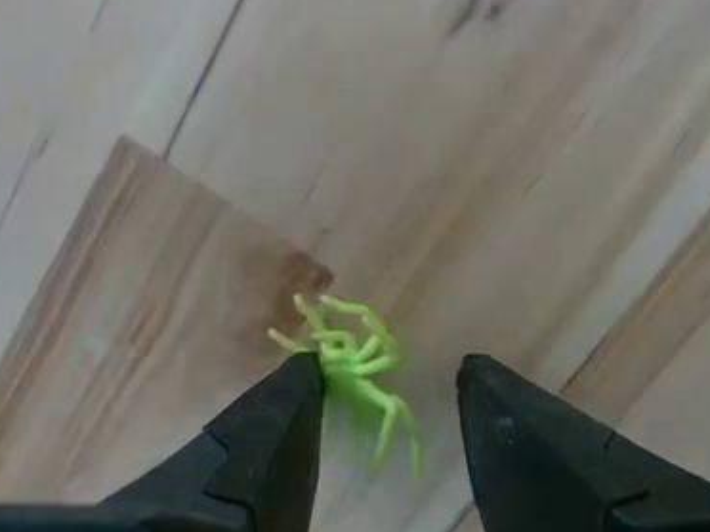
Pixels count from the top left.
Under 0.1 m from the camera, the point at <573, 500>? Yes.
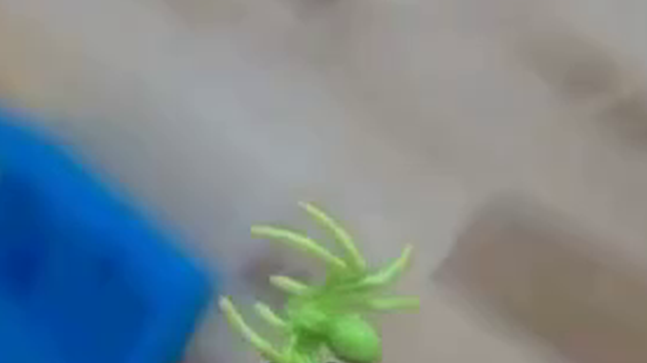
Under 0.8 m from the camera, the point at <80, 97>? Yes.
